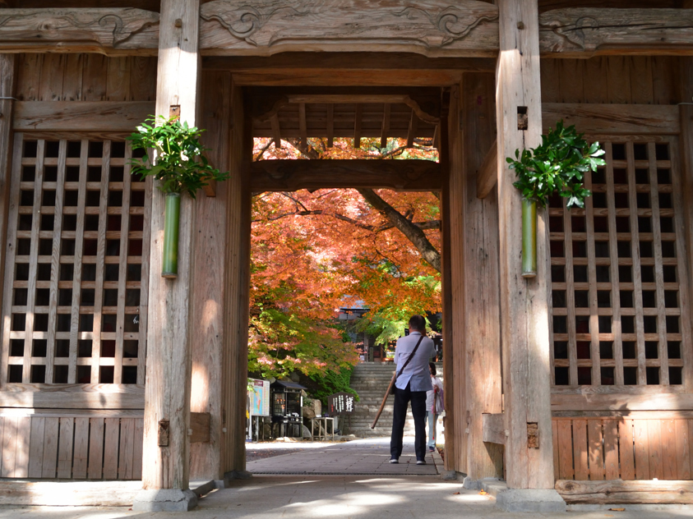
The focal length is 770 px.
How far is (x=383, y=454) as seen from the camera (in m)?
11.1

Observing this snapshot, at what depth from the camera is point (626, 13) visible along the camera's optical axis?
5.04m

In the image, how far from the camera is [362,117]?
9127 mm

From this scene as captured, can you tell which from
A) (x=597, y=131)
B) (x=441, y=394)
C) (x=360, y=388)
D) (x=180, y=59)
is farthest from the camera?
(x=360, y=388)

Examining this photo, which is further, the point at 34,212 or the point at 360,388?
the point at 360,388

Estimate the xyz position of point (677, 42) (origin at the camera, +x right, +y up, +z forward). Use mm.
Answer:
(2156, 1415, 5031)

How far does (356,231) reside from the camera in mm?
11827

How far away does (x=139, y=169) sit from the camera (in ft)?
15.8

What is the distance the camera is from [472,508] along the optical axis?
14.8 feet

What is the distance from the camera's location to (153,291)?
4682mm

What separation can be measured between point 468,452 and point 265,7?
3656 mm

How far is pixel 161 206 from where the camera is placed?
4786mm

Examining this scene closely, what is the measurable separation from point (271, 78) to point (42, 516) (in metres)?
4.06

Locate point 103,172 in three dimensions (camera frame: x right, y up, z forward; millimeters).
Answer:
(-2008, 725, 6411)

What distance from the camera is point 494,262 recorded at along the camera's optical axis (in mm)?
6237

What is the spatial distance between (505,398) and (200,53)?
2899 millimetres

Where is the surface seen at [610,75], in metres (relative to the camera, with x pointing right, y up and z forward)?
(2.20, 1.53, 6.46)

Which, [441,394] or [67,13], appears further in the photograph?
[441,394]

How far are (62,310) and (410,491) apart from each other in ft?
10.2

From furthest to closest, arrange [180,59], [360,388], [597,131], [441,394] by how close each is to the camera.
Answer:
[360,388]
[441,394]
[597,131]
[180,59]

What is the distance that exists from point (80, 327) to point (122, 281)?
0.51 metres

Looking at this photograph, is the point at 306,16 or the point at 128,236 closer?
the point at 306,16

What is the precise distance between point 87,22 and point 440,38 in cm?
231
